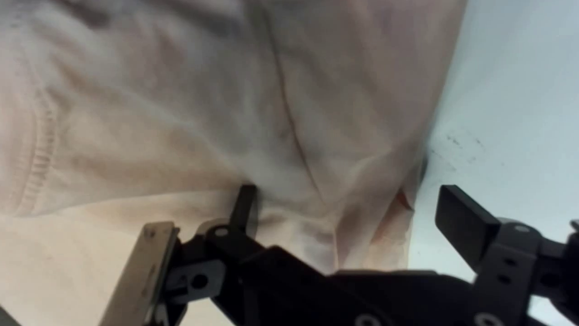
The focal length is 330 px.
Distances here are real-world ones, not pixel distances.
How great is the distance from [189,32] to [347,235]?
118mm

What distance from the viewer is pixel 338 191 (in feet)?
0.521

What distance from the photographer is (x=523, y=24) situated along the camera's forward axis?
0.456 ft

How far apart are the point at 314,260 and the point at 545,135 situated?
132 millimetres

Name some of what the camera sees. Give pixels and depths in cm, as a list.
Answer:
- cloth (217, 112): 13.6 cm

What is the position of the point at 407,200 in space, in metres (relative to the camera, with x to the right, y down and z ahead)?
(0.060, 0.019, 0.171)

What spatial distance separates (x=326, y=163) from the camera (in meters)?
0.152

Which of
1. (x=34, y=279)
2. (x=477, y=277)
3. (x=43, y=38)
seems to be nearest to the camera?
(x=477, y=277)

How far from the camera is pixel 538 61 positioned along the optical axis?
5.81 inches

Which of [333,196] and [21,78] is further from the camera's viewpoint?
[333,196]

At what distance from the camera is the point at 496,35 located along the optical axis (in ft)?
0.458

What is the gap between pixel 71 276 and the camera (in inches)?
6.38

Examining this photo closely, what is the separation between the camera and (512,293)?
7.9 cm

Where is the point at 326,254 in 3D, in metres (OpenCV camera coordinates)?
(0.019, 0.048, 0.173)

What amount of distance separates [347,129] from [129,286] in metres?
0.101

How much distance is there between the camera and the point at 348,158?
152 millimetres

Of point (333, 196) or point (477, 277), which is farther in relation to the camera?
point (333, 196)

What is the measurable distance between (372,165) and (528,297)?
0.083m
